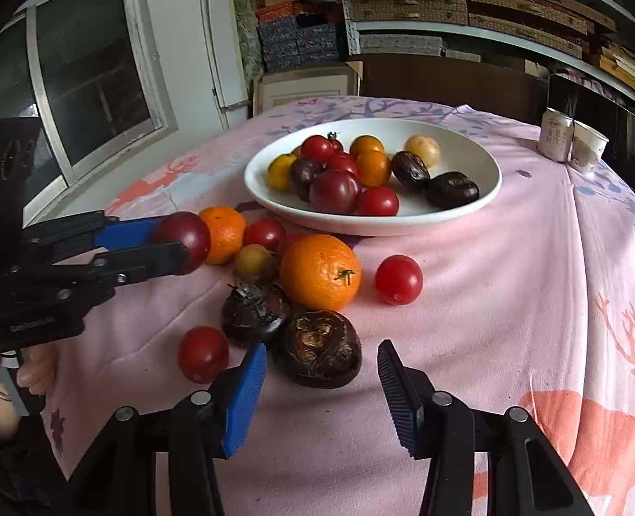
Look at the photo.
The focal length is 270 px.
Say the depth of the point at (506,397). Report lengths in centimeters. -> Approx. 10 centimeters.
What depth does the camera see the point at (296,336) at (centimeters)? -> Approx. 13 centimeters.
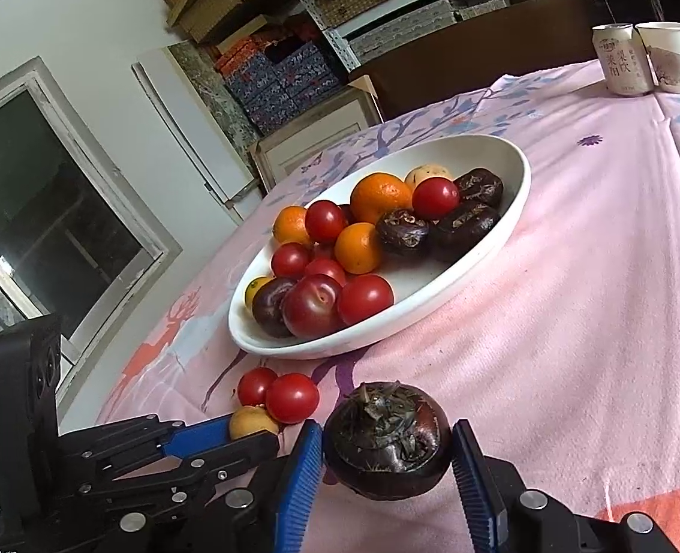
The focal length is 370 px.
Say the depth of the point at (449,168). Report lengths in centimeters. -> Approx. 31 centimeters.
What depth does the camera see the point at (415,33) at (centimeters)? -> Approx. 109 centimeters.
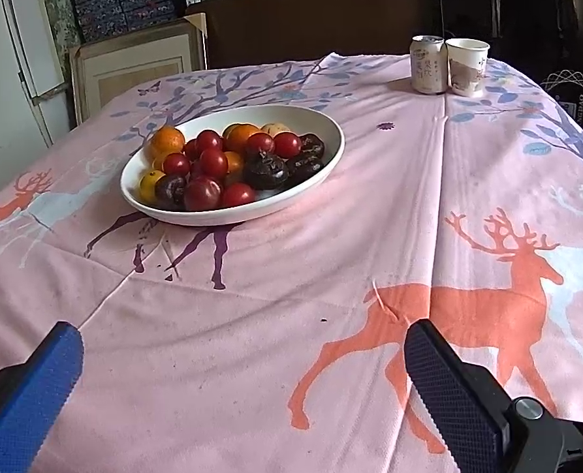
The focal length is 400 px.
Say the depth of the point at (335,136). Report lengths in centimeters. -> Approx. 44 centimeters.
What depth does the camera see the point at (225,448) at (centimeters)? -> Approx. 20 centimeters.
